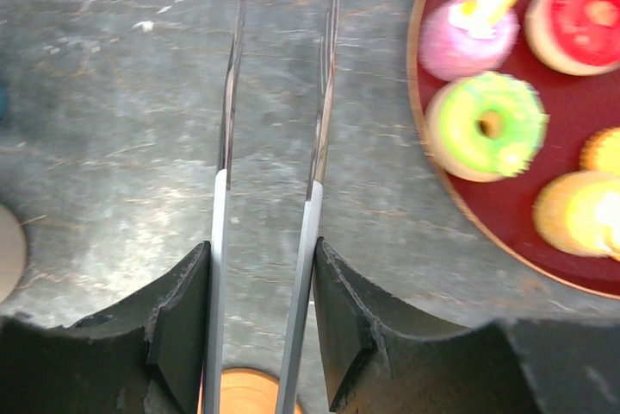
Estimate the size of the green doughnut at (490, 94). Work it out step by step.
Actual size ≈ 6.4 cm
Opposite edges: (439, 110), (544, 134)
Apparent size = sqrt((544 - 439)^2 + (134 - 110)^2) = 108 px
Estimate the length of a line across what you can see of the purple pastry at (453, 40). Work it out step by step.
Actual size ≈ 5.7 cm
Opposite edges: (420, 33), (509, 52)
Apparent size = sqrt((509 - 420)^2 + (52 - 33)^2) = 91 px
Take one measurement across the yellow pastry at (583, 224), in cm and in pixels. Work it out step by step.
Actual size ≈ 5.4 cm
Opposite edges: (583, 171), (583, 255)
Apparent size = 255 - 171 = 84 px
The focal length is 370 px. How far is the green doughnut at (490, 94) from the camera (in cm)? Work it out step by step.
Depth = focal length * actual size / apparent size = 370 * 6.4 / 108 = 21.9 cm
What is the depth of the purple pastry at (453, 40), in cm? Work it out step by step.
Depth = focal length * actual size / apparent size = 370 * 5.7 / 91 = 23.2 cm
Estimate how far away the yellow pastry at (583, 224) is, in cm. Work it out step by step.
Depth = focal length * actual size / apparent size = 370 * 5.4 / 84 = 23.8 cm
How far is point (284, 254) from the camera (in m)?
0.264
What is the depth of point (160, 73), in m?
0.274
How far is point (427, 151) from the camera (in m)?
0.263
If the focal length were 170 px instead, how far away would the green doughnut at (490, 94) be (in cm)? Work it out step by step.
Depth = focal length * actual size / apparent size = 170 * 6.4 / 108 = 10.1 cm
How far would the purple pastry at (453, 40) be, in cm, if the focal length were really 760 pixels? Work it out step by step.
Depth = focal length * actual size / apparent size = 760 * 5.7 / 91 = 47.6 cm
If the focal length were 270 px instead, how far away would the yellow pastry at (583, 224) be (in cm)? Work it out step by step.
Depth = focal length * actual size / apparent size = 270 * 5.4 / 84 = 17.4 cm
